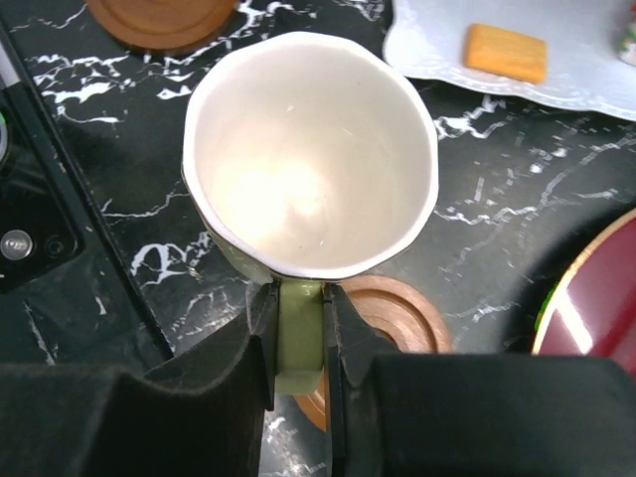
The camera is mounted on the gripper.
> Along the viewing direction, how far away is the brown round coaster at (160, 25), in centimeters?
Depth: 29.2 cm.
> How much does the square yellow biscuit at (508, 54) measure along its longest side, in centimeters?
I'd guess 5.7 cm.
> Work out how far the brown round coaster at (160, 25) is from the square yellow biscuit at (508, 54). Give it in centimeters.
approx 24.0 cm
